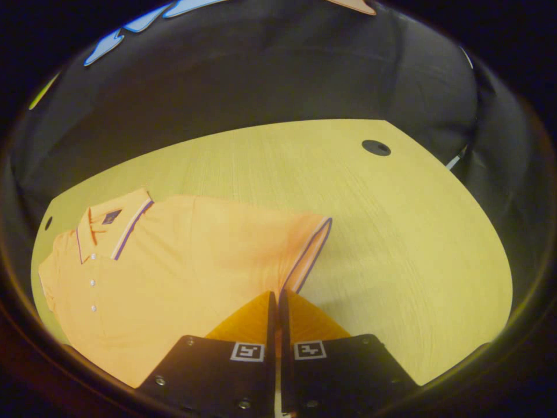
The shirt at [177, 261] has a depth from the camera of 16.5 centimetres.
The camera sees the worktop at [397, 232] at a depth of 17.0 centimetres.
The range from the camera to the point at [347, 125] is 35.0 centimetres.
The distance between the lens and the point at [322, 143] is 29.9 centimetres.
